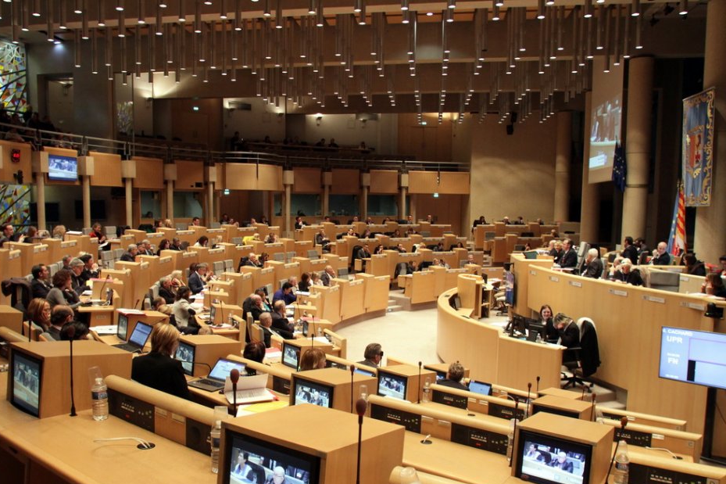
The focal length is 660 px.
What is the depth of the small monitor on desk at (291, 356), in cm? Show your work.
Opposite edges: (291, 341), (291, 368)
Actual size across the line of sight ≈ 27.7 cm
Apparent size = 368 - 341 = 27 px
Distance from the camera = focal length * actual size / apparent size = 660 * 27.7 / 27 = 677.1 cm
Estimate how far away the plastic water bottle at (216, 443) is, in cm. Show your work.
Opposite edges: (217, 420), (213, 472)
Actual size across the line of sight ≈ 24.8 cm
Apparent size = sqrt((217 - 213)^2 + (472 - 420)^2) = 52 px
Distance from the camera = focal length * actual size / apparent size = 660 * 24.8 / 52 = 314.8 cm
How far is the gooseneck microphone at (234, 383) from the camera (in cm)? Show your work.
Opposite edges: (234, 368), (234, 416)
Actual size across the line of sight ≈ 25.0 cm
Apparent size = 416 - 368 = 48 px
Distance from the camera = focal length * actual size / apparent size = 660 * 25.0 / 48 = 343.8 cm
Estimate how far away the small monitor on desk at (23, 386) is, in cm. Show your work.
Opposite edges: (27, 351), (23, 411)
Actual size across the line of sight ≈ 35.3 cm
Apparent size = sqrt((27 - 23)^2 + (411 - 351)^2) = 60 px
Distance from the camera = focal length * actual size / apparent size = 660 * 35.3 / 60 = 388.3 cm
